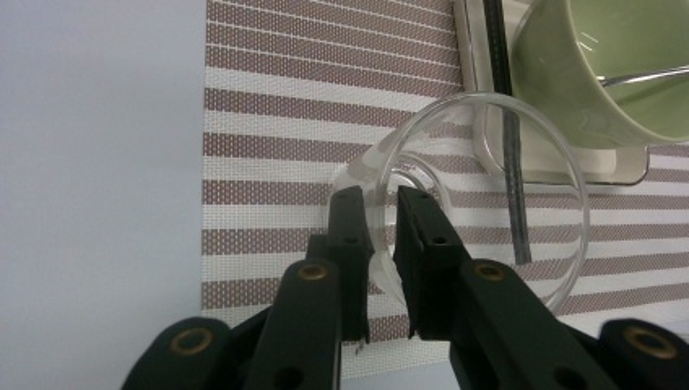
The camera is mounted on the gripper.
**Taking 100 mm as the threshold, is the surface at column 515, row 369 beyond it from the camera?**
no

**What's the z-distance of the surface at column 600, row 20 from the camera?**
233 mm

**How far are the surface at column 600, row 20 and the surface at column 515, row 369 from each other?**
274 mm

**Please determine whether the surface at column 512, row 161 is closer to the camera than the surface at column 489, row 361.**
no

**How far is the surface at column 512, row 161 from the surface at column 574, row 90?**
45 mm

